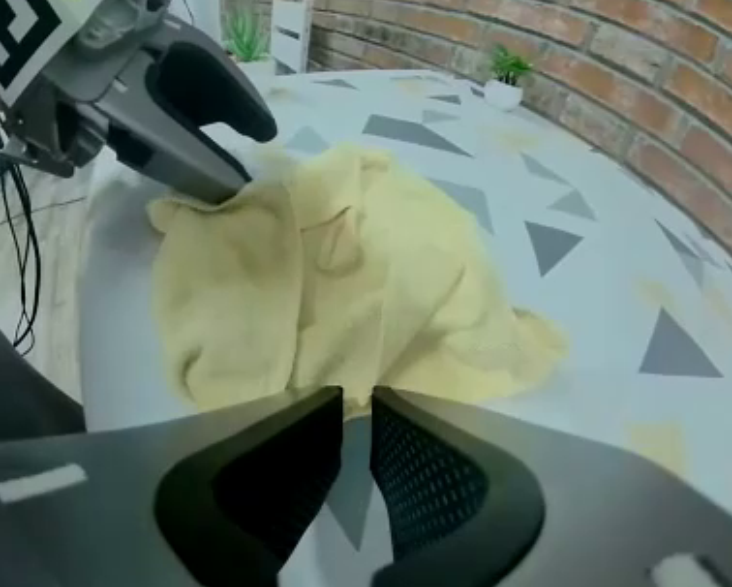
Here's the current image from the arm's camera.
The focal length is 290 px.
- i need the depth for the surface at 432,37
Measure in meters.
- Approx. 0.462 m
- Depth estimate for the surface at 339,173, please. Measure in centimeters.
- Approx. 18.8 cm
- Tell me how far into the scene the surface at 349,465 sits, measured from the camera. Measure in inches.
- Approx. 4.1 in
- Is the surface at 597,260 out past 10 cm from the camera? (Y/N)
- Y
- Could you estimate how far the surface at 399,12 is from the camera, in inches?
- Approx. 19.0 in
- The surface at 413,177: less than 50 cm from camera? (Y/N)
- Y
